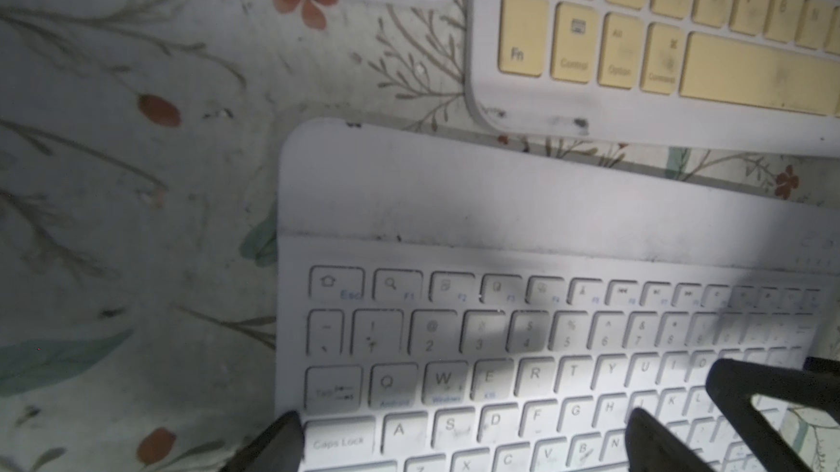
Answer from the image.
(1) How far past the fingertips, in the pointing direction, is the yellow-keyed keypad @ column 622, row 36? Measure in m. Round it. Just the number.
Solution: 0.05
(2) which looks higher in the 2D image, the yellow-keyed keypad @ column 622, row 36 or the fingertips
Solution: the yellow-keyed keypad @ column 622, row 36
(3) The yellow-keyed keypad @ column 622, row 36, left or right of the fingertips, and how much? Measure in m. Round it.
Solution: 0.05 to the right
